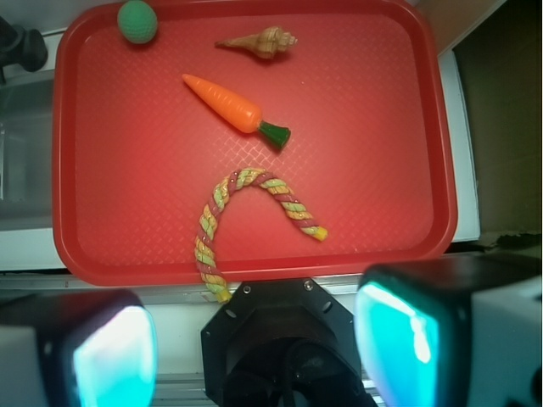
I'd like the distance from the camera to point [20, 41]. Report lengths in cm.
26.8 cm, roughly.
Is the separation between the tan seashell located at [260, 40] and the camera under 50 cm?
yes
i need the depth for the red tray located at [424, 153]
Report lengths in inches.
Roughly 11.3 in from the viewpoint.
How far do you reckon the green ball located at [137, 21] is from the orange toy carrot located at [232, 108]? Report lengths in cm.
It's about 13.0 cm.
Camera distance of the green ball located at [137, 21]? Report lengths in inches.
It's about 10.5 in away.
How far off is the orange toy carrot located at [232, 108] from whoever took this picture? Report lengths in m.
Its depth is about 0.275 m.
